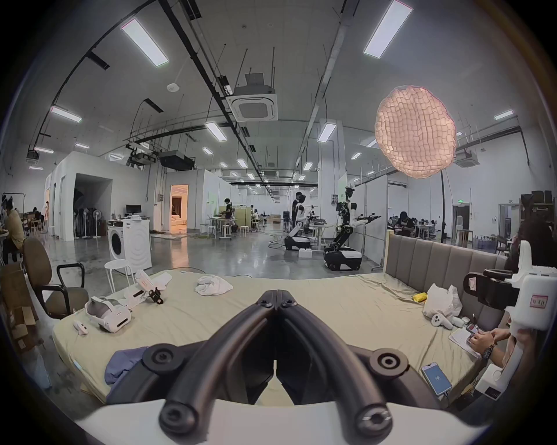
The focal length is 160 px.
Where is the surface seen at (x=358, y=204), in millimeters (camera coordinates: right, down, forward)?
(2022, -472, 3856)

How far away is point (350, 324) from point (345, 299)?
26.0 centimetres

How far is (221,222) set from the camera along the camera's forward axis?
20.952 ft

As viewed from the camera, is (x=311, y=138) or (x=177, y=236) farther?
(x=311, y=138)

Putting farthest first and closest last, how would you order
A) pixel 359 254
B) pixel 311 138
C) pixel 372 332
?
pixel 311 138, pixel 359 254, pixel 372 332

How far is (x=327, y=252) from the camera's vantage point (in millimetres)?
2867

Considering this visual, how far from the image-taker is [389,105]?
982 millimetres

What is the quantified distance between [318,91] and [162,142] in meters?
6.894

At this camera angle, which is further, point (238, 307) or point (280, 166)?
point (280, 166)

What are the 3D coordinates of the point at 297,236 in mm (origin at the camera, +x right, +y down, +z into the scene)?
(500, 371, 4447)

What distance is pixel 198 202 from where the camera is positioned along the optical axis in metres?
6.637

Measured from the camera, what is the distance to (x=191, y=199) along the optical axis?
661.5 centimetres

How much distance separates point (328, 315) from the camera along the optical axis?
70.5cm

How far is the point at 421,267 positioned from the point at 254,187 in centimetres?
739.2

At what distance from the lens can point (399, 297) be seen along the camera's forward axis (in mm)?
764

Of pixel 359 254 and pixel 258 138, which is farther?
pixel 258 138

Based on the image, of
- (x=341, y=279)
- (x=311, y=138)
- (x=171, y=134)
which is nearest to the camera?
(x=341, y=279)

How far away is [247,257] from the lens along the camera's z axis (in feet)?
12.211

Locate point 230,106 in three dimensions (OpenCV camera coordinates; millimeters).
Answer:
(-995, -2429, 2754)

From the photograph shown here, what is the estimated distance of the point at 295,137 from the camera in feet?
23.530

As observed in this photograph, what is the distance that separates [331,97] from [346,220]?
4.577 m

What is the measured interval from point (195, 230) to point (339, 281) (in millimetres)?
6858

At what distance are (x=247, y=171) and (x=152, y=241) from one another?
5200 millimetres
